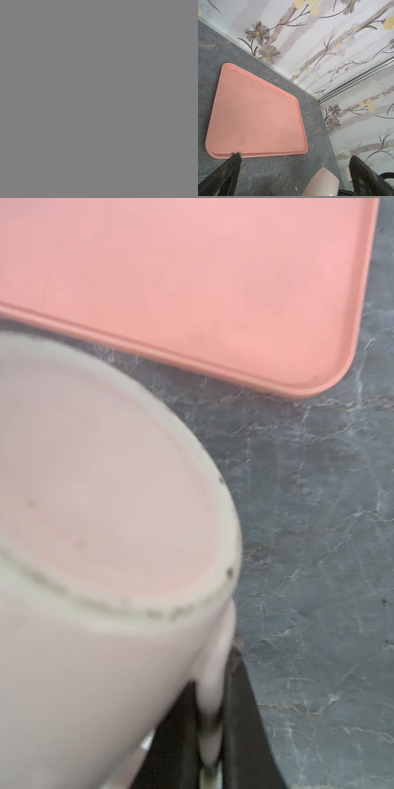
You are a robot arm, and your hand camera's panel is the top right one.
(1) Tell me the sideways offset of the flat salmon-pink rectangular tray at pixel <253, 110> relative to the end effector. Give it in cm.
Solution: Left: 13.2 cm
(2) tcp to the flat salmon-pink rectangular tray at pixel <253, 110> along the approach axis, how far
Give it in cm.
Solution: 24.1 cm
